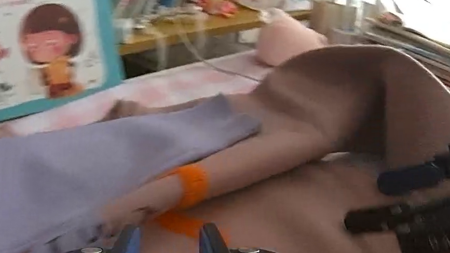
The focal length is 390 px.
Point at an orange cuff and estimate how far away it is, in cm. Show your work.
Pixel: (193, 186)
Edge pixels: (189, 207), (191, 164)
Span in pixels = sqrt((191 - 189)^2 + (207 - 164)^2) = 43 px
True span ≈ 2.7 cm
Depth = focal length * true span / span in pixels = 390 * 2.7 / 43 = 24.5 cm
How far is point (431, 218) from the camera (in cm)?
16.2
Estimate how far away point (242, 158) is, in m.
0.262
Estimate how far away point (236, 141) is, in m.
0.288
